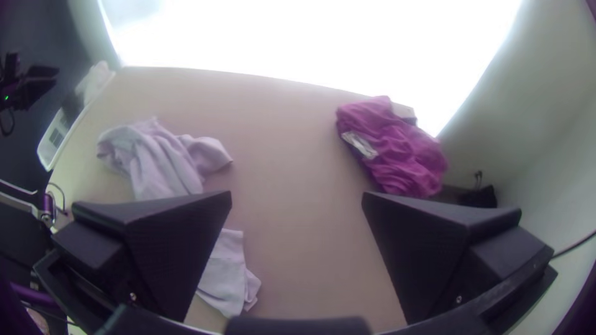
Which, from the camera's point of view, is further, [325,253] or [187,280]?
[325,253]

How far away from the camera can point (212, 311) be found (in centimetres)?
27.8

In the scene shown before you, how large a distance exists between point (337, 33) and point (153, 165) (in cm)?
70.4

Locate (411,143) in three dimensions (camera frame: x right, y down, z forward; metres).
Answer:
(0.243, 0.003, 0.413)

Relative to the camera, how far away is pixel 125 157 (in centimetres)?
44.7

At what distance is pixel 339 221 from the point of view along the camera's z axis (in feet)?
1.308

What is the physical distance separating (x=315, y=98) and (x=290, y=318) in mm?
535

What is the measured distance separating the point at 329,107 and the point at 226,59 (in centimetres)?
57.7

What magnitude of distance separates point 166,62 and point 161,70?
385 millimetres

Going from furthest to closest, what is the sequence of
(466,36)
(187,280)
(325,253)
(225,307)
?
(466,36) > (325,253) > (225,307) > (187,280)

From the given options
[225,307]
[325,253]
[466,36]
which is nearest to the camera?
[225,307]

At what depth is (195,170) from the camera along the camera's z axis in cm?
44.1

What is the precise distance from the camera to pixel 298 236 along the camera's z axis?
1.248ft

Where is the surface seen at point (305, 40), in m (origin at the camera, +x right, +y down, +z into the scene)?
(0.024, -0.380, 0.727)

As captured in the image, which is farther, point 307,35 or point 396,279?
point 307,35

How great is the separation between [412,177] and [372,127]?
145mm

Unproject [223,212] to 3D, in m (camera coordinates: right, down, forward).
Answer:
(-0.038, 0.035, 0.098)

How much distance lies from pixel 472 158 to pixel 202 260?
135.4cm

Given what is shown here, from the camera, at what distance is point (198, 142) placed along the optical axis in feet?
1.450

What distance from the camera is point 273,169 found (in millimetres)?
460

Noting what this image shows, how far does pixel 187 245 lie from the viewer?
0.064 m

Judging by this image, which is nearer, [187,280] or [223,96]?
[187,280]

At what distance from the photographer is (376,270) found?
34.0 cm
